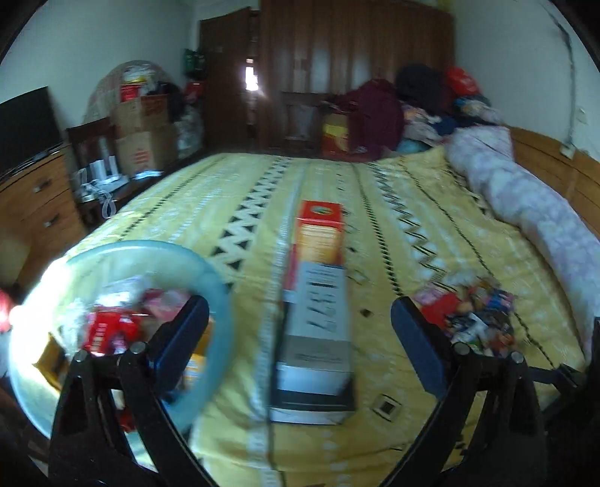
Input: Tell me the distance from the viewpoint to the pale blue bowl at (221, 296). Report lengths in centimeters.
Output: 25.3 cm
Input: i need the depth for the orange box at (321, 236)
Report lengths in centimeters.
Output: 38.2 cm
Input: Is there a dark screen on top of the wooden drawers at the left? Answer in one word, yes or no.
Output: Yes
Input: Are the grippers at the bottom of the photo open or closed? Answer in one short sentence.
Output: Both grippers are open.
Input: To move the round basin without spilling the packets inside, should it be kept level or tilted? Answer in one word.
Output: Level
